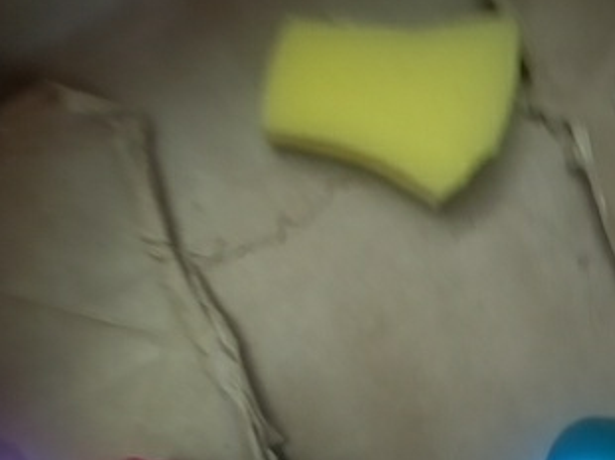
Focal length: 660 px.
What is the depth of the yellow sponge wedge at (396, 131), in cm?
17.8
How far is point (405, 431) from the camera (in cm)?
18.8
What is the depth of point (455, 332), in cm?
19.1
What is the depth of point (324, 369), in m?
0.190
